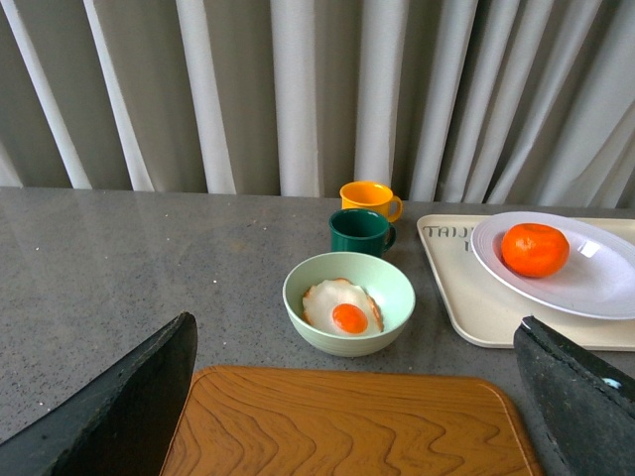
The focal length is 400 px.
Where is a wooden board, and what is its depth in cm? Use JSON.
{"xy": [252, 420], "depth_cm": 32.1}
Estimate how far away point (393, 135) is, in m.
0.62
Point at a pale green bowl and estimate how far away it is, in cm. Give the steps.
Position in the image: (389, 287)
Endpoints: (285, 304), (414, 304)
Size in the image = 414 − 285 = 129 px
Physical size ≈ 12.5 cm
Depth = focal length × physical size / size in the image = 400 × 12.5 / 129 = 38.8 cm
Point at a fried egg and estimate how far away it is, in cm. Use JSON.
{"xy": [338, 307], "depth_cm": 41.5}
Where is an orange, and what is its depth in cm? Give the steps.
Position in the image: (534, 248)
Endpoints: (535, 223), (535, 277)
Size in the image = 277 − 223 = 54 px
Physical size ≈ 6.7 cm
Depth = focal length × physical size / size in the image = 400 × 6.7 / 54 = 49.6 cm
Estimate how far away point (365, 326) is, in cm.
40.4
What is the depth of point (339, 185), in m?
0.72
